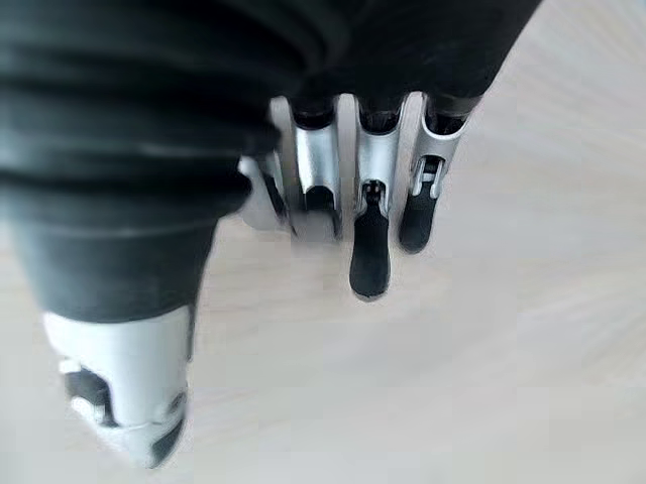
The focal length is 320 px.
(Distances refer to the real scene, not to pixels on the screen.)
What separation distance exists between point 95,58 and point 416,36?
6.4 cm

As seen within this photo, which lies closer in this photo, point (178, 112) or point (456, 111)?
point (178, 112)

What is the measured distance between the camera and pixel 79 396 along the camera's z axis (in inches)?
2.68

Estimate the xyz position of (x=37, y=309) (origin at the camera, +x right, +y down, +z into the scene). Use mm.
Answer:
(-103, 20, 124)

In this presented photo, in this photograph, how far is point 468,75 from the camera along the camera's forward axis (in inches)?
3.44

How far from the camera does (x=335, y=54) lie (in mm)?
67

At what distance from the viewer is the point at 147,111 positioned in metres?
0.043

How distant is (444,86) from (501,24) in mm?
20

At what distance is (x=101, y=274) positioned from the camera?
48mm

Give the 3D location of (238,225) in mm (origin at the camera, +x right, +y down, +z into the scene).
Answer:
(-32, -15, 153)

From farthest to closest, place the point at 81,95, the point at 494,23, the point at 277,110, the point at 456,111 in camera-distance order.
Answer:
1. the point at 277,110
2. the point at 456,111
3. the point at 494,23
4. the point at 81,95

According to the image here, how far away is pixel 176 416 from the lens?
7.6 cm

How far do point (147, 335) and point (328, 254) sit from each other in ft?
0.342

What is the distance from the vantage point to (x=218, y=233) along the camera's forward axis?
149 millimetres

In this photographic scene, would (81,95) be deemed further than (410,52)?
No

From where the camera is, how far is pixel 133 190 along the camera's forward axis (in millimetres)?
44

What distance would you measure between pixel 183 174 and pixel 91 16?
0.021 m

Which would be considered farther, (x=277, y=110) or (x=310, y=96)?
(x=277, y=110)

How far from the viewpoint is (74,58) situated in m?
0.040

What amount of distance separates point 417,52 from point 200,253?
0.068 m

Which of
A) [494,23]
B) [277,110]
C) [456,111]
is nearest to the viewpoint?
[494,23]

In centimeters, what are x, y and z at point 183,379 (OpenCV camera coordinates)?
(-2.9, 2.9, 7.6)

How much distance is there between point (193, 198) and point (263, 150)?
0.024 meters
